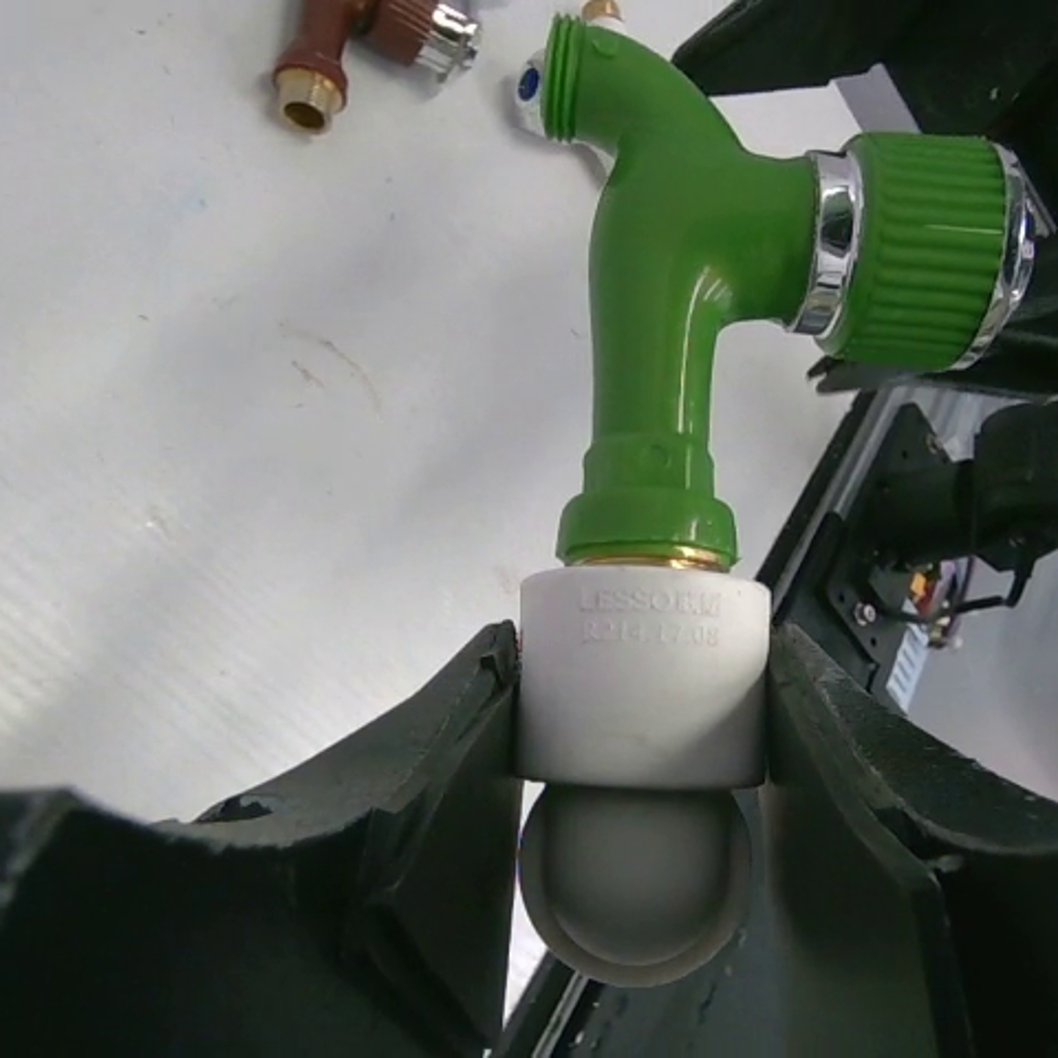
If some code reports x(the reddish-brown tap) < x(the green faucet) for this photo, which way across the image, left or right, does its x-axis run?
(A) right
(B) left

(A) right

If a second camera were placed far out along the first camera's view direction, facing back at it, which object would it see as more distant, the white fitting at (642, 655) or the reddish-brown tap?
(A) the white fitting
(B) the reddish-brown tap

(A) the white fitting

If the green faucet were pushed to the left in the image, would it end up nearer the photo's centre?
(A) yes
(B) no

(A) yes

Would a block dropped immediately to the image-left of the white fitting crowd the space between the white fitting and the reddish-brown tap?
(A) yes
(B) no

(A) yes

Rejecting the object shown higher in the frame, which of the white fitting or the green faucet would be chosen?
(A) the white fitting
(B) the green faucet

(A) the white fitting

Cutting a taut straight cable from the camera to each object, which object, the reddish-brown tap or the green faucet, gets the longer cable?
(A) the reddish-brown tap
(B) the green faucet

(A) the reddish-brown tap

